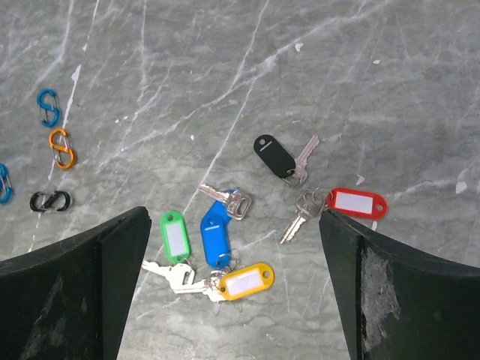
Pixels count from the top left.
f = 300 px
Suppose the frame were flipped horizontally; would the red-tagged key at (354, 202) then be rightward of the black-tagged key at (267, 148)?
No.
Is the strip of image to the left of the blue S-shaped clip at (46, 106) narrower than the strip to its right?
Yes.
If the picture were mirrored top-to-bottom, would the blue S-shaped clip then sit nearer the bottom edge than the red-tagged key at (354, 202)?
Yes.
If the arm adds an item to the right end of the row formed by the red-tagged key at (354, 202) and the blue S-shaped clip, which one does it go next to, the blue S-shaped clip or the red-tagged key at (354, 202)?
The red-tagged key.
